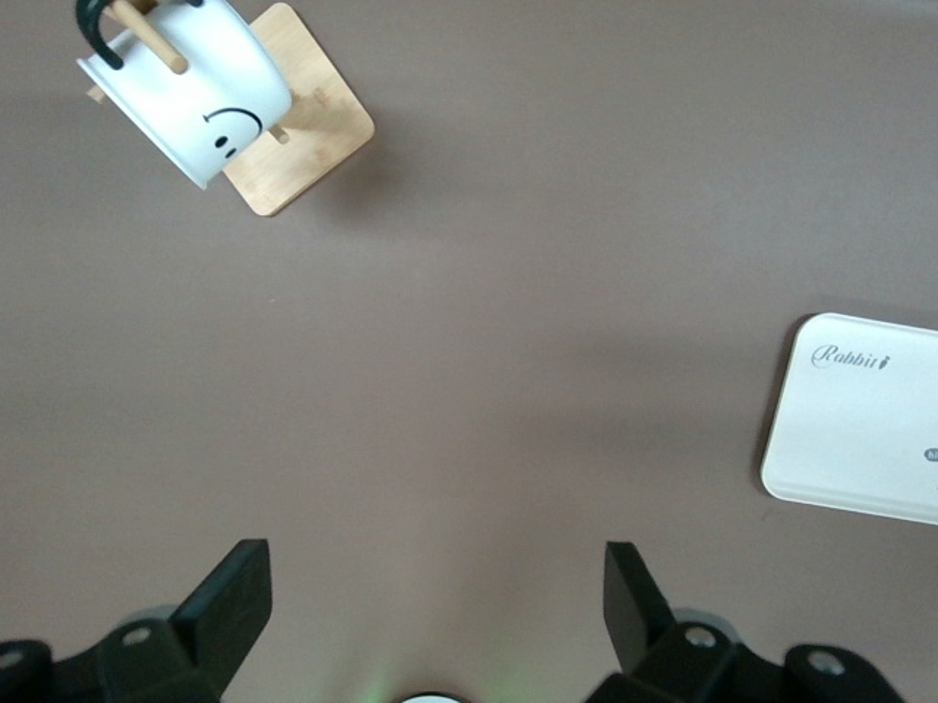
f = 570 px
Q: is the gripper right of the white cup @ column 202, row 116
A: yes
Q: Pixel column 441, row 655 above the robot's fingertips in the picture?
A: no
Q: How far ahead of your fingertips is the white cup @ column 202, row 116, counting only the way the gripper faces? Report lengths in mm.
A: 177
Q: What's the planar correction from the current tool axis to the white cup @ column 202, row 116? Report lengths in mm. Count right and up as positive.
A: (-146, 186)
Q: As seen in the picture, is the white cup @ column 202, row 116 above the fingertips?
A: yes
